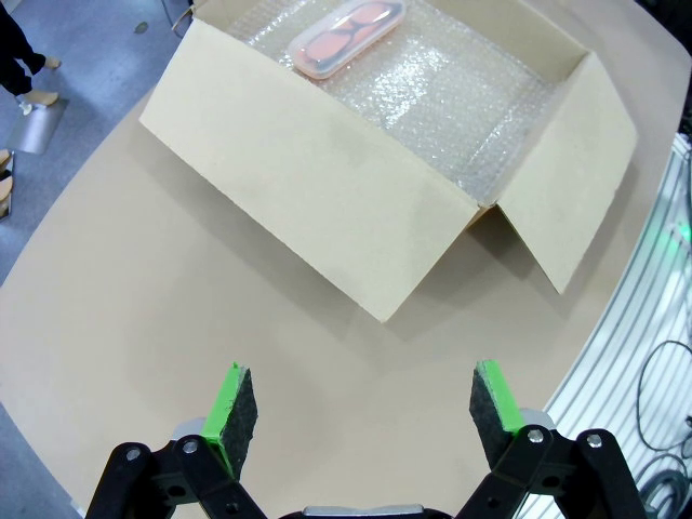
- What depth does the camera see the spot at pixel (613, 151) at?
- 0.339 metres
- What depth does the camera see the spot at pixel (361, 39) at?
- 0.398 metres
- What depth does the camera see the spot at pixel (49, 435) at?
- 0.346 metres
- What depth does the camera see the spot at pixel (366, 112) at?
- 0.404 metres
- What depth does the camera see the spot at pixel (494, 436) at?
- 0.102 metres
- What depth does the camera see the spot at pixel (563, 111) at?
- 0.304 metres
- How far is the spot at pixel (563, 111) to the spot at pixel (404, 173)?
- 0.169 metres
